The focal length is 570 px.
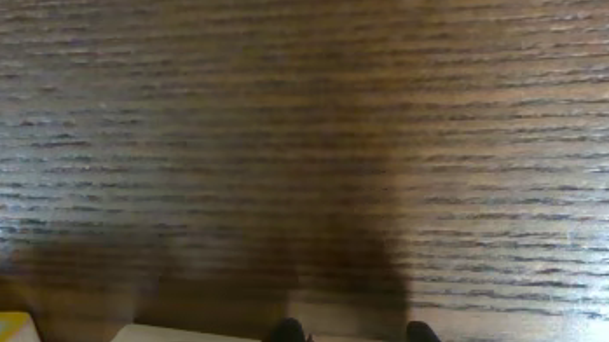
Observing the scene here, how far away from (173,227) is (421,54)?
52 mm

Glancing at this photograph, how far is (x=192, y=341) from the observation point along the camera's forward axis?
0.108 metres

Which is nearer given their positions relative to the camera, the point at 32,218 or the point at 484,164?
the point at 484,164

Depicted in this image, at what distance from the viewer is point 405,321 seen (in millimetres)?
100

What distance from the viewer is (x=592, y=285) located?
0.090 meters

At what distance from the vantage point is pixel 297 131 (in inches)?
3.58

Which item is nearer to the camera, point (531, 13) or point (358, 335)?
point (531, 13)

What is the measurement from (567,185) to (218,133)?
56mm

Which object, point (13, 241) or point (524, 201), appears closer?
point (524, 201)

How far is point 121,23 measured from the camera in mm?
90

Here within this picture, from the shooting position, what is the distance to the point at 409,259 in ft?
0.313

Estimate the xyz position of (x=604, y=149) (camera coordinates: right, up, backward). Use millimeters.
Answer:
(45, 3, -82)

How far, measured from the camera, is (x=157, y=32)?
0.293 ft

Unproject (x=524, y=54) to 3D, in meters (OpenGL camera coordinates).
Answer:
(0.032, 0.017, -0.079)

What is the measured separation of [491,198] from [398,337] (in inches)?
1.23

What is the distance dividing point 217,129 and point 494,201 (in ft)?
0.151

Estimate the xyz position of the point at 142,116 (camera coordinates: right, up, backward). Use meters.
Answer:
(-0.026, 0.009, -0.095)

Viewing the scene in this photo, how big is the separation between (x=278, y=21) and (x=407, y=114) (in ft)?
0.079

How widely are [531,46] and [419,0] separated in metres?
0.018

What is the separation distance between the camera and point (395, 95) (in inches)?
3.36

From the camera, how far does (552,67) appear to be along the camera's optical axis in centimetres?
7.9
